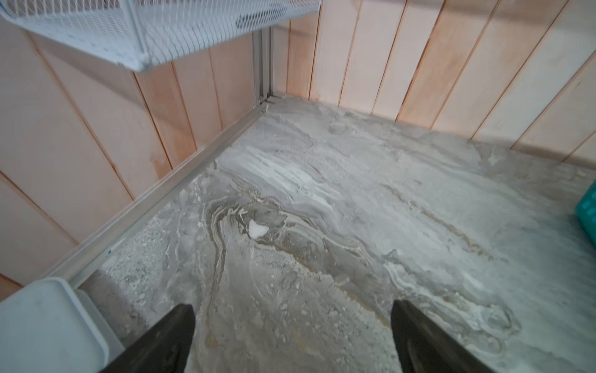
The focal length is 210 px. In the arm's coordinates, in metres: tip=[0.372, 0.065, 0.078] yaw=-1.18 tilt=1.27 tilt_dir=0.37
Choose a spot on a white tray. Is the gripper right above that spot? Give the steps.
White tray: pixel (48, 325)
Spot straight below the gripper: (288, 342)
Error right in the picture ≈ -0.149 m
Error up in the picture ≈ 0.003 m
Picture right, in the arm's axes = (cos(yaw), sin(yaw)) = (cos(-1.18), sin(-1.18)) = (0.381, -0.925)
Picture up, in the arm's axes = (-sin(yaw), cos(yaw)) = (0.925, 0.381)
Move = error right · picture right + error up · picture up = -0.149 · (0.381, -0.925) + 0.003 · (0.925, 0.381) = (-0.054, 0.139) m
Target = tip + move = (0.372, 0.065) + (-0.054, 0.139) = (0.318, 0.204) m
Distance to move = √((-0.054)² + 0.139²) = 0.149 m
Lined up (within 0.02 m)? 0.149 ≥ 0.02, so no
